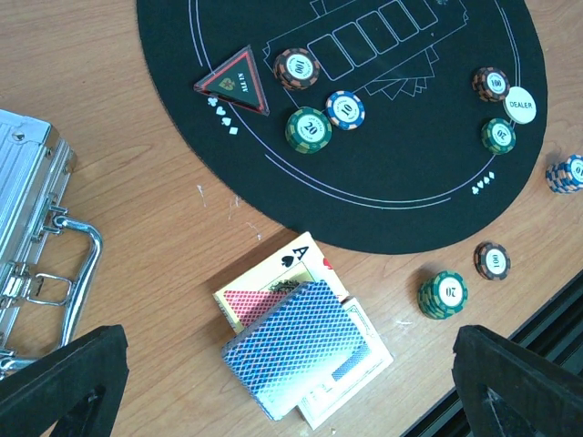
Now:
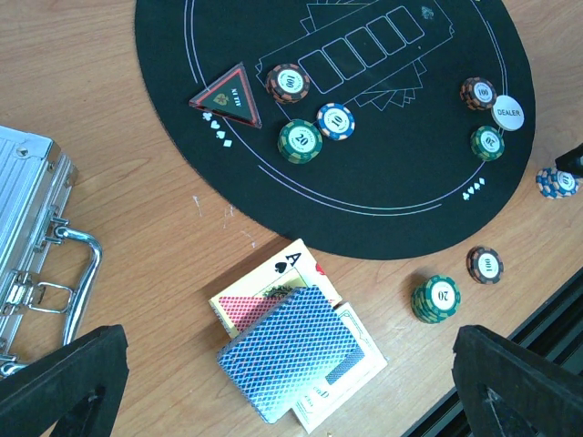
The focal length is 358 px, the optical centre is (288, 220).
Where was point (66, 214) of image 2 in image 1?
[65, 202]
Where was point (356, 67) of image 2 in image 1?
[367, 54]
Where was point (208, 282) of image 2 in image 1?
[212, 275]
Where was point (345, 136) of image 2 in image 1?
[355, 125]
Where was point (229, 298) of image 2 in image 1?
[234, 292]
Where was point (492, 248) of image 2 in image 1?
[500, 243]
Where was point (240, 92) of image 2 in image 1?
[247, 77]
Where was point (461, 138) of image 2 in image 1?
[472, 131]
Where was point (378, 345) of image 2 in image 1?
[384, 341]
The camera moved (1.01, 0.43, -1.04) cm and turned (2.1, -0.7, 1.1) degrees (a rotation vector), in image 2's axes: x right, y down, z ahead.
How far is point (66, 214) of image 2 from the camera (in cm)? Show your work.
Same point in image 1: (65, 202)
Lens distortion: small
Without the rotation = (65, 202) rotated by (-2.1, 0.7, -1.1) degrees = (71, 219)
Shift in x = 71 - 66 = 5 px, too small to triangulate
Estimated depth ≈ 28.4 cm
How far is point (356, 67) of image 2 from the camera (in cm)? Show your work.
Same point in image 1: (367, 54)
Lens distortion: small
Without the rotation = (367, 54) rotated by (-2.1, 0.7, -1.1) degrees = (367, 68)
Shift in x = 367 - 356 = 11 px
Pixels from centre = 367 - 288 = 79 px
Depth = (focal length × move right - pixels from centre × move ahead) / shift = (358 × 1.01 - 79 × (-1.04)) / 11 = (361.58 - (-82.16)) / 11 = 443.74 / 11 = 40.3 cm
